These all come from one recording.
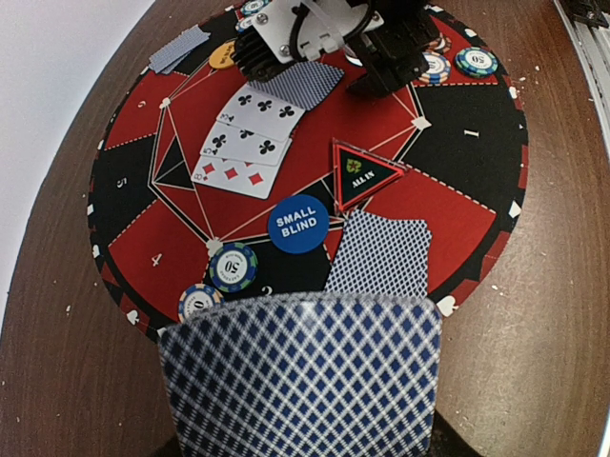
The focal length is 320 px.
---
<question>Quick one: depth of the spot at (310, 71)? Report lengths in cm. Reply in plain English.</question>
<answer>The spot at (310, 71) appears at a camera distance of 29.7 centimeters.</answer>
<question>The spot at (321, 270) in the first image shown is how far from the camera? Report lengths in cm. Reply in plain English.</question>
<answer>The estimated depth of the spot at (321, 270) in the first image shown from the camera is 23.5 centimeters.</answer>
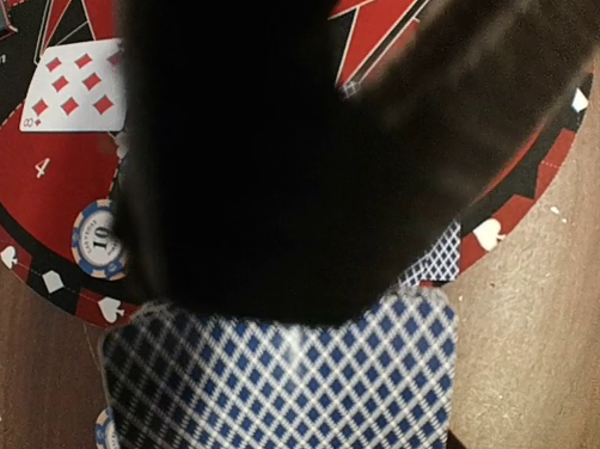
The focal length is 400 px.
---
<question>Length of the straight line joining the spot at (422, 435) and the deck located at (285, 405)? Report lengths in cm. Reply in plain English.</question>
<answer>The distance separating the spot at (422, 435) and the deck located at (285, 405) is roughly 2.5 centimeters.</answer>
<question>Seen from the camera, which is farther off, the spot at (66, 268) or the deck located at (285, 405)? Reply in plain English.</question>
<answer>Comparing the deck located at (285, 405) and the spot at (66, 268), the more distant object is the spot at (66, 268).</answer>
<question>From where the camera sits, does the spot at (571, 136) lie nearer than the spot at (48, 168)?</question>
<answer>yep</answer>
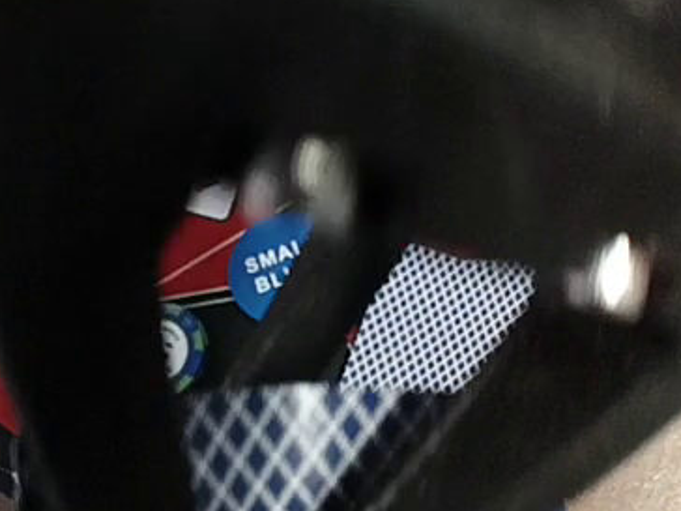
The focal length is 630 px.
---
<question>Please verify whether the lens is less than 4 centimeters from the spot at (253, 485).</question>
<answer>nope</answer>
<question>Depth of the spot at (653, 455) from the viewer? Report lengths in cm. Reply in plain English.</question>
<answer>The range from the camera to the spot at (653, 455) is 20.5 centimeters.</answer>
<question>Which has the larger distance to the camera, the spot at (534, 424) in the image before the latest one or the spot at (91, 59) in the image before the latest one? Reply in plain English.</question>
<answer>Between the spot at (91, 59) in the image before the latest one and the spot at (534, 424) in the image before the latest one, the one that lies farther from the camera is the spot at (91, 59) in the image before the latest one.</answer>
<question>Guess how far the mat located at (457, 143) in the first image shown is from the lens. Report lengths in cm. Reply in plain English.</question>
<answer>Seen from the camera, the mat located at (457, 143) in the first image shown lies at a depth of 24.3 centimeters.</answer>
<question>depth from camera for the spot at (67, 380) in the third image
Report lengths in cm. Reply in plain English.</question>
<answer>The camera sees the spot at (67, 380) in the third image at a depth of 3.3 centimeters.</answer>
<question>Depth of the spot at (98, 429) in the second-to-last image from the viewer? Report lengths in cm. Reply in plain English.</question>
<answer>The estimated depth of the spot at (98, 429) in the second-to-last image from the camera is 15.4 centimeters.</answer>
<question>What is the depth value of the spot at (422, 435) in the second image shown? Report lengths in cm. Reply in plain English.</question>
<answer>Seen from the camera, the spot at (422, 435) in the second image shown lies at a depth of 6.3 centimeters.</answer>
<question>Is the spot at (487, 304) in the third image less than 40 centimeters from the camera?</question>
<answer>yep</answer>
